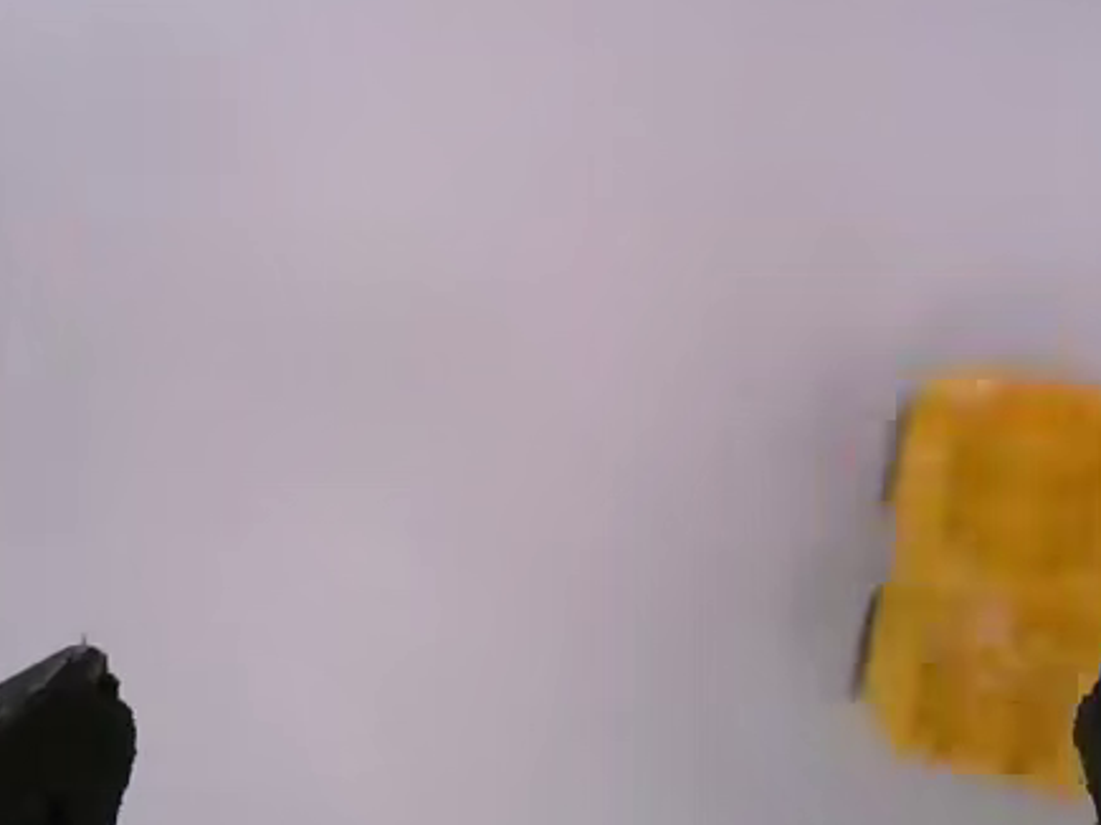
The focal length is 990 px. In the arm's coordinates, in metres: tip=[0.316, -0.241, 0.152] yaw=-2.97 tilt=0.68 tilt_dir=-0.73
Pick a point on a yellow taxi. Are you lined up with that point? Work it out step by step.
Yellow taxi: pixel (1018, 568)
Spot straight below the gripper: (894, 530)
Offset right in the image: about 0.027 m
Offset up in the image: about -0.008 m
Image right, in the arm's axes = (cos(yaw), sin(yaw)) = (cos(-2.97), sin(-2.97)) = (-0.985, -0.171)
Image up, in the arm's axes = (-sin(yaw), cos(yaw)) = (0.171, -0.985)
Move = offset right * image right + offset up * image up = 0.027 * (-0.985, -0.171) + (-0.008) * (0.171, -0.985) = (-0.028, 0.003) m
Goal = tip + move = (0.316, -0.241) + (-0.028, 0.003) = (0.288, -0.238) m
Distance to move = sqrt((-0.028)^2 + 0.003^2) = 0.028 m
Lined up (within 0.02 m)? 0.028 >= 0.02, so no
